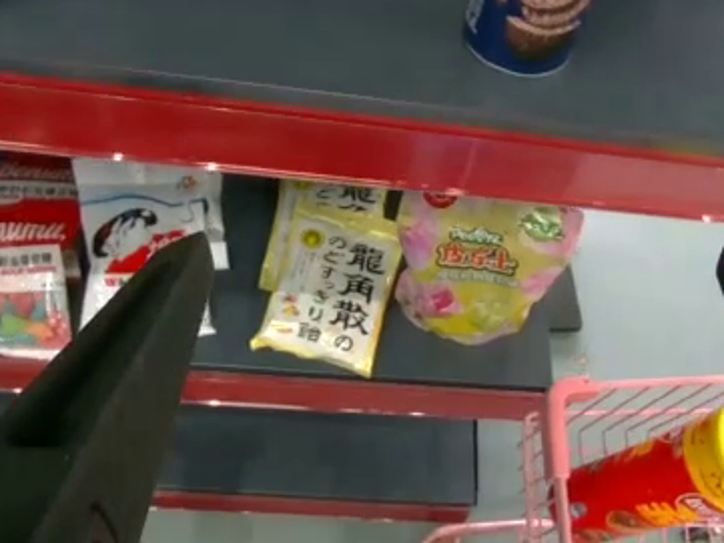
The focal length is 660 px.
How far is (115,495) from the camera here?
3.30 inches

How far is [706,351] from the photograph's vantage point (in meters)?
1.357

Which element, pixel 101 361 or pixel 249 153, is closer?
pixel 101 361

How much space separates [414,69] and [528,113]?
6.8 cm

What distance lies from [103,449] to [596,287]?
143.8cm

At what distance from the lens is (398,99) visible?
1.159ft

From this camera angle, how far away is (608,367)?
1328mm

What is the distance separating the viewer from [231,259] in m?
0.770

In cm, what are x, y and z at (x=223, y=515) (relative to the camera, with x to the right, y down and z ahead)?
(-22.6, 40.7, 110.2)

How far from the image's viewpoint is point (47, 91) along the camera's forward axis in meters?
0.347

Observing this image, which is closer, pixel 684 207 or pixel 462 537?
pixel 684 207

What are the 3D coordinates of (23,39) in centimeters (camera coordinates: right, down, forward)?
(-17.4, -12.0, 35.4)

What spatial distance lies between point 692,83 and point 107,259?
588 millimetres

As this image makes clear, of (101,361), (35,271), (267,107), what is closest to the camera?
(101,361)

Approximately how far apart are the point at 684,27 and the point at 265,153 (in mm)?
278

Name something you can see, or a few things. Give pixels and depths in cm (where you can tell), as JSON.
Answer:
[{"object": "pink wire cart", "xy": [546, 499]}, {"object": "grey shelf", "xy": [374, 39], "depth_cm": 37.8}]

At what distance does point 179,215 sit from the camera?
744mm

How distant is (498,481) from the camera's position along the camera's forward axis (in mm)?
1136
